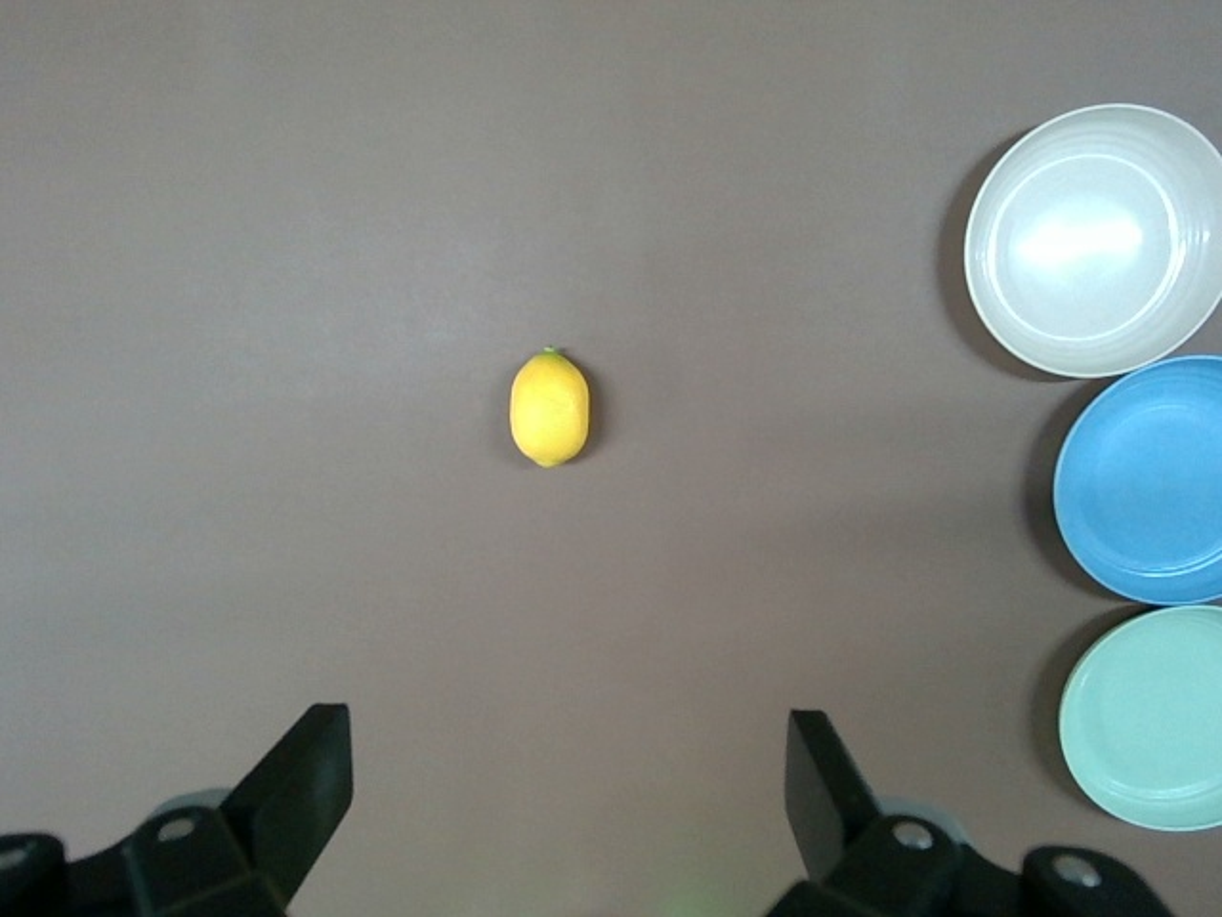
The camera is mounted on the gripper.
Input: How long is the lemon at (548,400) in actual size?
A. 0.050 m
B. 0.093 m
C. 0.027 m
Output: B.
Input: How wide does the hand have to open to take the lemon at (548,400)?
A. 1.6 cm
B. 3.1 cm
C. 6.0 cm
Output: C.
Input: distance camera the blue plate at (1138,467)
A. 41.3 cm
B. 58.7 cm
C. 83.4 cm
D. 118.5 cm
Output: B.
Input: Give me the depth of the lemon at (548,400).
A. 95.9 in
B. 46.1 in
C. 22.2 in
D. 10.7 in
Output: C.
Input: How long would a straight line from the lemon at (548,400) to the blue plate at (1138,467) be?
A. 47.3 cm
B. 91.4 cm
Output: A.
